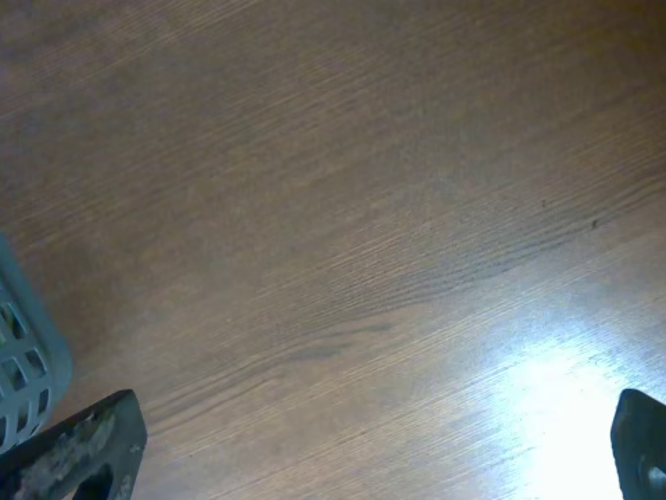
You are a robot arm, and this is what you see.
[request] The large dark grey plastic basket @ <9, 381> — how far ahead of the fingertips along the approach axis (inches)? A rough figure will do. Number only.
[reply] 6
[request] Does the large dark grey plastic basket @ <9, 381> appear on the right-hand side relative to the gripper?
[reply] no
